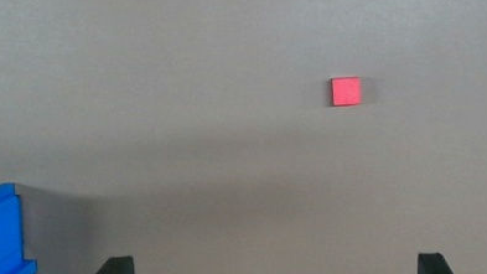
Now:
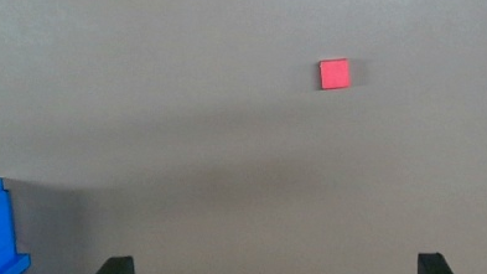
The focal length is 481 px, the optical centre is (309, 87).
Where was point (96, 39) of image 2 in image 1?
[114, 49]
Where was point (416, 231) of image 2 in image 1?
[421, 249]
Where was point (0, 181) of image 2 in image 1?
[12, 186]
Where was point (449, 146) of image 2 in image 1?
[454, 166]
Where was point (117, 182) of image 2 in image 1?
[127, 191]
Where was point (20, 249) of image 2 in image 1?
[27, 255]
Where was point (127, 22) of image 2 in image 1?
[145, 35]
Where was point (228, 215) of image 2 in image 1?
[235, 227]
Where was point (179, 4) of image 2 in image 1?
[197, 19]
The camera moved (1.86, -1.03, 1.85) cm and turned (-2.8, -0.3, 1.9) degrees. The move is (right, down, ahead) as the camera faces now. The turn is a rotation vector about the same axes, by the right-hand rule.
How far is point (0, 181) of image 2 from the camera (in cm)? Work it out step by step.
Same point in image 1: (12, 186)
Lens distortion: small
With the camera's turn undone = (12, 186) rotated by (2.8, 0.3, -1.9) degrees = (21, 171)
Parallax in x = 21 - 0 = 21 px
Pixels from centre = 21 - 309 = -288 px
Depth = (focal length * move right - pixels from centre * move ahead) / parallax = (481 * 1.86 - (-288) * 1.85) / 21 = (894.66 - (-532.8)) / 21 = 1427.46 / 21 = 68.0 cm
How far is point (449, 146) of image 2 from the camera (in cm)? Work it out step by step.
Same point in image 1: (454, 166)
Lens distortion: small
With the camera's turn undone = (454, 166) rotated by (2.8, 0.3, -1.9) degrees = (458, 137)
Parallax in x = 458 - 449 = 9 px, too small to triangulate
Estimated depth ≈ 66.0 cm
